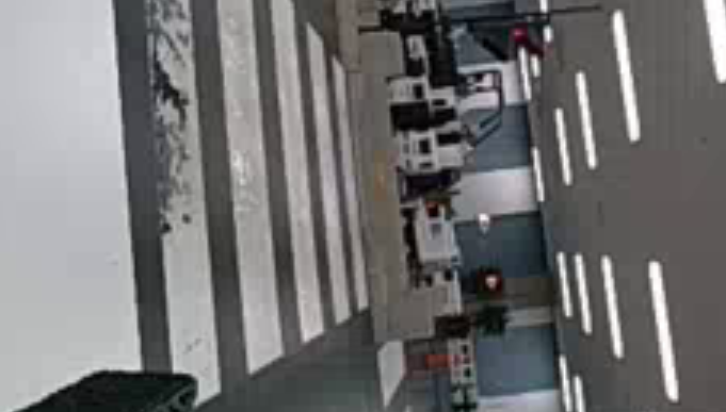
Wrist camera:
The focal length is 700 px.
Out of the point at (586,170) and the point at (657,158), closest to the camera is the point at (657,158).
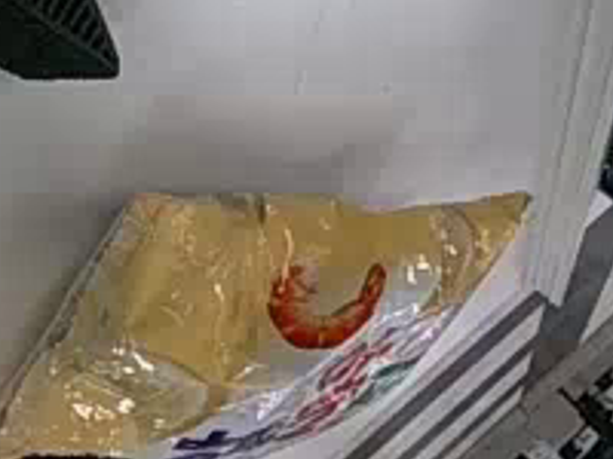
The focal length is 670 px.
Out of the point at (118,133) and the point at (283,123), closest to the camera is the point at (118,133).
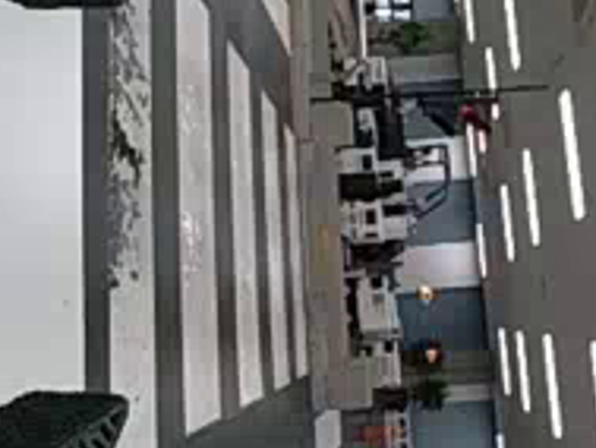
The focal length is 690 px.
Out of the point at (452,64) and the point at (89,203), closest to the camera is the point at (89,203).
